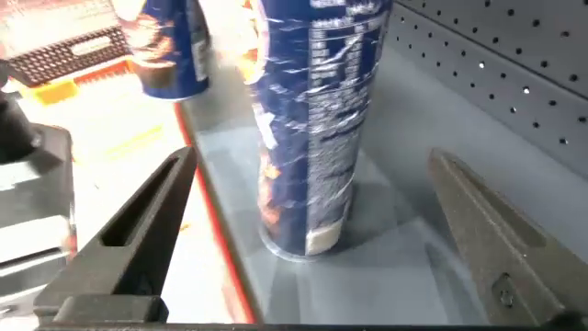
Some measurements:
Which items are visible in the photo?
Blue cylindrical containers, a shelf, a perforated panel, gripper fingers
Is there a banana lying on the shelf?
No, there is not.
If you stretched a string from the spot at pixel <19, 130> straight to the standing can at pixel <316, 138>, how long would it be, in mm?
My estimate is 505 millimetres.
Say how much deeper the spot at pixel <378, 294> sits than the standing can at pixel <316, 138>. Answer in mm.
Roughly 64 millimetres.
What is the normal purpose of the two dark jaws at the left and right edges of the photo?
They are normally used to grasp and hold objects.
